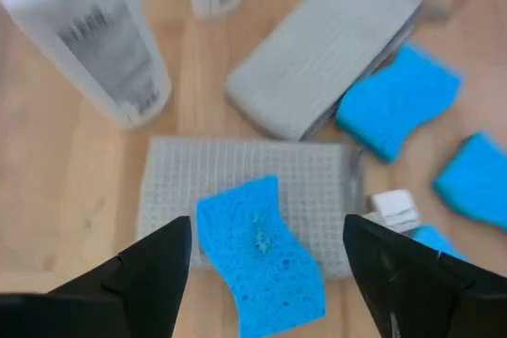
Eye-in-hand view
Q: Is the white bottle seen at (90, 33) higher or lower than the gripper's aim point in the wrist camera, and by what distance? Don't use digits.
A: Up by seven centimetres
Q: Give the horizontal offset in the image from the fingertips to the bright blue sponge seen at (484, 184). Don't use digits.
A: Right by nineteen centimetres
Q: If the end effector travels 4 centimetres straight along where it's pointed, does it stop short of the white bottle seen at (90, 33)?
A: Yes
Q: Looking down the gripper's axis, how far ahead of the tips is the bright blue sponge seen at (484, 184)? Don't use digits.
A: Thirteen centimetres
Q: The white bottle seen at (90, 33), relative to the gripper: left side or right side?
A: Left
